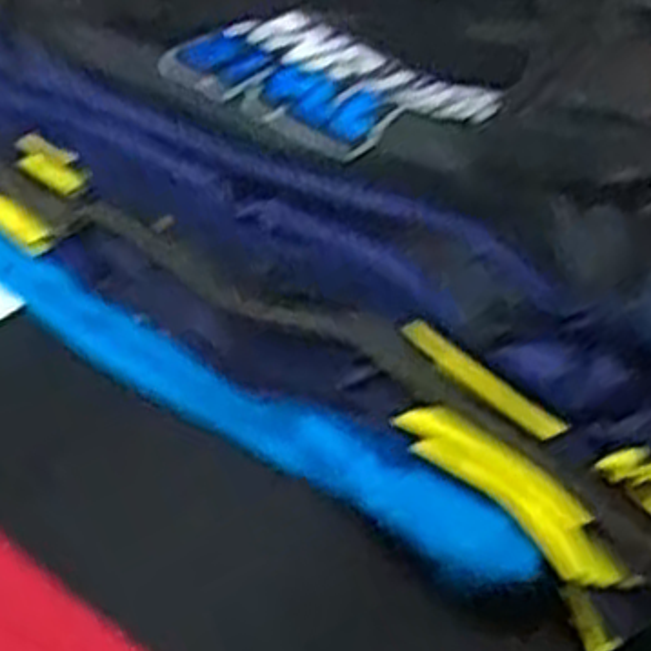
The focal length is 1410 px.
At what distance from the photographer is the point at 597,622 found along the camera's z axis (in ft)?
2.403

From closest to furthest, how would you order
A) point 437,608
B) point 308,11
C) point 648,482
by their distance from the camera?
1. point 648,482
2. point 437,608
3. point 308,11

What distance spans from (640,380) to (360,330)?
0.156 m

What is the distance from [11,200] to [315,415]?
25.4 centimetres

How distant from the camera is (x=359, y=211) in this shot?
2.500 ft

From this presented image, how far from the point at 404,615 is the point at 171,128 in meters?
0.314

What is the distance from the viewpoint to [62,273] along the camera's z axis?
0.899m

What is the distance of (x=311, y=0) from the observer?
2.916ft

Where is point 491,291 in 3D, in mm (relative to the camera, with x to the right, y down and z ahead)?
(85, -17, 725)

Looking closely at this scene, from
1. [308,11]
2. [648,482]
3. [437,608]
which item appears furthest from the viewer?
[308,11]

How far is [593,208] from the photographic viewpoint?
0.716 meters

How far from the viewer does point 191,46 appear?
2.838 feet

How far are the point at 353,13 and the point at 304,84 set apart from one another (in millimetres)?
75

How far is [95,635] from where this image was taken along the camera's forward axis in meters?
0.731

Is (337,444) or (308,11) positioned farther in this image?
(308,11)

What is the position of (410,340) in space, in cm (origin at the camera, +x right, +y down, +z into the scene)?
(4.6, 0.9, 76.3)

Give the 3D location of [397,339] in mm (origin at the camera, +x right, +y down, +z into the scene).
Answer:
(39, 8, 769)

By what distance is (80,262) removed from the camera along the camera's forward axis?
893 millimetres

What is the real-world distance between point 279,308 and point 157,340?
0.332 ft

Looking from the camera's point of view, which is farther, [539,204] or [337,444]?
[337,444]

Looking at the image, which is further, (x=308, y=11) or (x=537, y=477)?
(x=308, y=11)

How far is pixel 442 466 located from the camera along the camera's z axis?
0.748 m

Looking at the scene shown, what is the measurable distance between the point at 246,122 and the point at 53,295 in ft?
0.590
